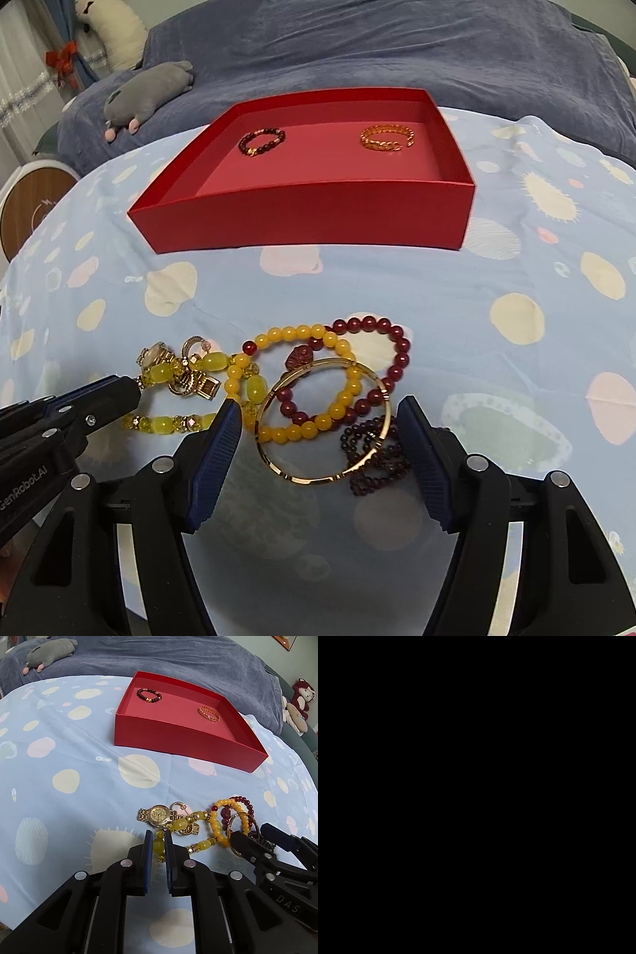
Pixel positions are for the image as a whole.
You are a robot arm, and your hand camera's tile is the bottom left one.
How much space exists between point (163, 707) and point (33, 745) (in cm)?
25.2

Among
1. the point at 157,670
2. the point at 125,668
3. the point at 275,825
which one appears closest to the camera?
the point at 275,825

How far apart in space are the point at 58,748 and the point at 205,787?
20.4cm

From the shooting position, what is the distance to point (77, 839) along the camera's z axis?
0.119m

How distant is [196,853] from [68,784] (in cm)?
15.4

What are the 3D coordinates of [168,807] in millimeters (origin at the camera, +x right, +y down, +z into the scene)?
(10, 13, 161)

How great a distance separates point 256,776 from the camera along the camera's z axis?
24.1 centimetres

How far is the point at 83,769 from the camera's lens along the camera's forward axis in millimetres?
157

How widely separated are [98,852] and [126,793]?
0.068 meters

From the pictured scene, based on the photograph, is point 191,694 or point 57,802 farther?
point 191,694

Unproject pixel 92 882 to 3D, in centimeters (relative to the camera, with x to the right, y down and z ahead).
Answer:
(-3.6, 4.7, 6.5)

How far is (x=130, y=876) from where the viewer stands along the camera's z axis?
0.072 metres

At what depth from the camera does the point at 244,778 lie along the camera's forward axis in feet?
0.735

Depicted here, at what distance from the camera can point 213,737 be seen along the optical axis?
176mm

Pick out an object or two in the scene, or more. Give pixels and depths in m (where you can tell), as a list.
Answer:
- gold chain bracelet (209, 713)
- yellow-green bead bracelet (180, 824)
- dark bead bracelet (149, 696)
- blue blanket (157, 658)
- gold watch (159, 815): 0.147 m
- red box (182, 739): 0.180 m

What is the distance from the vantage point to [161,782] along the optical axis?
0.175 meters

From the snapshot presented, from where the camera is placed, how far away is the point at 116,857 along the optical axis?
12.2cm

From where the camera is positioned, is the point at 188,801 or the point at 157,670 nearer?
the point at 188,801
